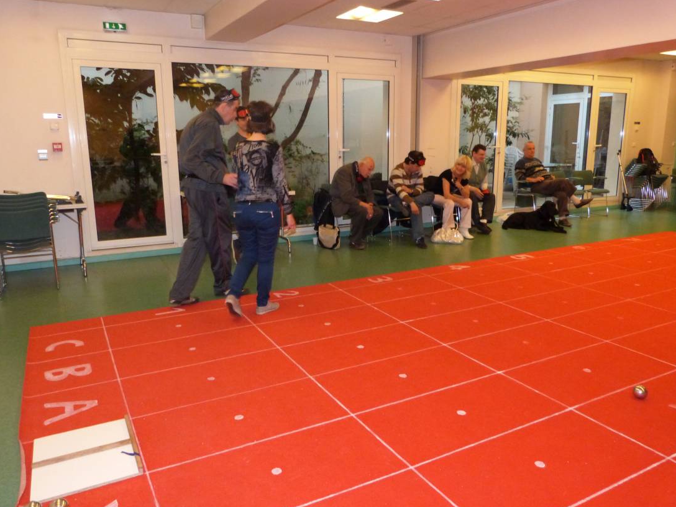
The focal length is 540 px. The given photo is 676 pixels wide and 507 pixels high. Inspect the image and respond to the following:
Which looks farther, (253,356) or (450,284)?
(450,284)

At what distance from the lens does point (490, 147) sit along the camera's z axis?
9191 millimetres

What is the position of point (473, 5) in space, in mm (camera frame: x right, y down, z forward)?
(1565, -2860, 6212)

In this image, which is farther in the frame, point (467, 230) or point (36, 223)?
point (467, 230)

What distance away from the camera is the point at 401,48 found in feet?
26.2

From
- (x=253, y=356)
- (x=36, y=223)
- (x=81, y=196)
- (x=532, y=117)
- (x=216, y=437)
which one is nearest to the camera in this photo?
(x=216, y=437)

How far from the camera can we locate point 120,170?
6.49m

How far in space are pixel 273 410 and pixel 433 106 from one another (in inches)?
259

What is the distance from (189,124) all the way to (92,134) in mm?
2516

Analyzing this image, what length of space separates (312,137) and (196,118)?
137 inches

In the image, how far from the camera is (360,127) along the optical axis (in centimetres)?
803

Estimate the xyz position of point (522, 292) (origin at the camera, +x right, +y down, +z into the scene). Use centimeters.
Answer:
(167, 35, 489)

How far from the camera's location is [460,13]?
664cm

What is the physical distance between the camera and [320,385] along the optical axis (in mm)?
3070

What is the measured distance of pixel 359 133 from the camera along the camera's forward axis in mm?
8039

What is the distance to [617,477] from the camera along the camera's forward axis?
2.23 m

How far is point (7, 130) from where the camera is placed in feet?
19.0

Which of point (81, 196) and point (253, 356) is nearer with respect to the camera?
point (253, 356)

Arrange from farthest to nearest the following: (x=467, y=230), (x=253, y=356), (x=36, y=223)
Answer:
(x=467, y=230)
(x=36, y=223)
(x=253, y=356)

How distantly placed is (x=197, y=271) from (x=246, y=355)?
1.32 m

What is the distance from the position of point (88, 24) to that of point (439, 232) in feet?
16.1

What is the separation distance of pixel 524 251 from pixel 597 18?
2695 millimetres

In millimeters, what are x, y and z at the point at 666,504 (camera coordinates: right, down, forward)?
(1265, 964, 2067)
